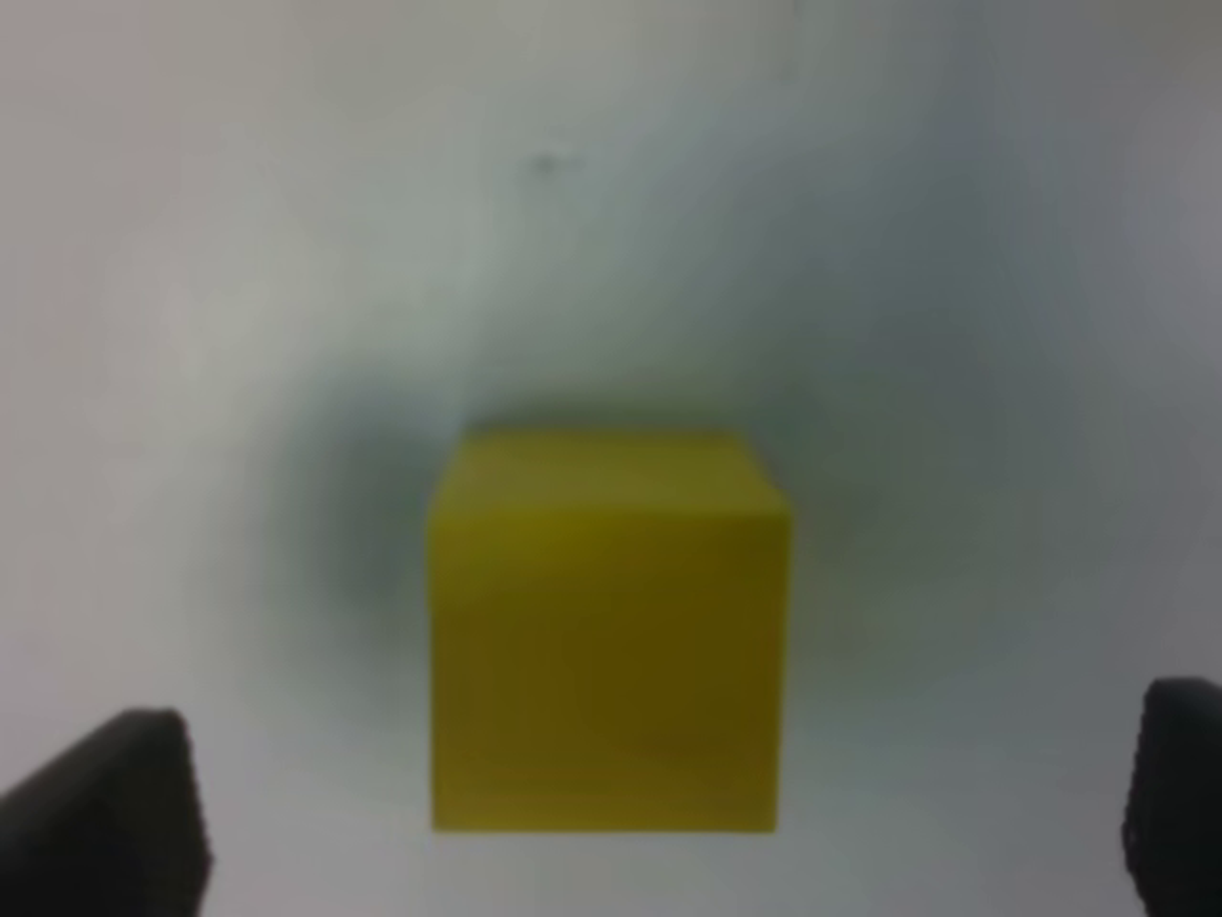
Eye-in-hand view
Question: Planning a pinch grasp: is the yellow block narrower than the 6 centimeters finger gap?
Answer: Yes

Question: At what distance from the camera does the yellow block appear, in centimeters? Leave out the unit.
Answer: 12.7

